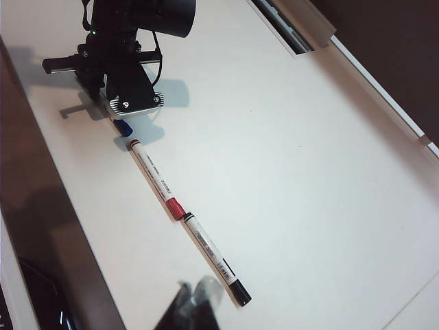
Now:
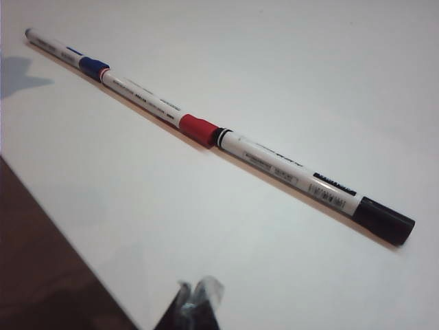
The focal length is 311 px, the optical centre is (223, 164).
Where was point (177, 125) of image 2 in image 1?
[165, 201]
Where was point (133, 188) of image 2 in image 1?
[134, 234]
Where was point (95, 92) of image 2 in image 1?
[124, 153]
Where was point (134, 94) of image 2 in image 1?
[147, 169]
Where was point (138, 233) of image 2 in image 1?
[131, 262]
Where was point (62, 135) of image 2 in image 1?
[101, 184]
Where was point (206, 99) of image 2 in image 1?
[188, 181]
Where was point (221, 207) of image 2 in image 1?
[173, 260]
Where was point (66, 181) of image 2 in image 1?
[100, 220]
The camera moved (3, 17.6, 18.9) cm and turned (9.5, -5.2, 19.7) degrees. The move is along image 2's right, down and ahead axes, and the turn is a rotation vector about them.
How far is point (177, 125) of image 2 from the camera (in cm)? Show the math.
In image 1: (165, 201)
Lens distortion: small
With the camera's turn undone = (165, 201) rotated by (-9.5, 5.2, -19.7) degrees = (217, 266)
Shift in y = 266 - 125 = 141 px
Pixels from centre = 266 - 164 = 102 px
Depth = (focal length × move down - pixels from centre × move ahead) / shift = (311 × 17.6 - 102 × 18.9) / 141 = (5473.6 - 1927.8) / 141 = 3545.8 / 141 = 25.1 cm
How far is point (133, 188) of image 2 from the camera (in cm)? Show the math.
In image 1: (134, 234)
Lens distortion: small
With the camera's turn undone = (134, 234) rotated by (-9.5, 5.2, -19.7) degrees = (198, 311)
Shift in y = 311 - 188 = 123 px
Pixels from centre = 311 - 164 = 147 px
Depth = (focal length × move down - pixels from centre × move ahead) / shift = (311 × 17.6 - 147 × 18.9) / 123 = (5473.6 - 2778.3) / 123 = 2695.3 / 123 = 21.9 cm
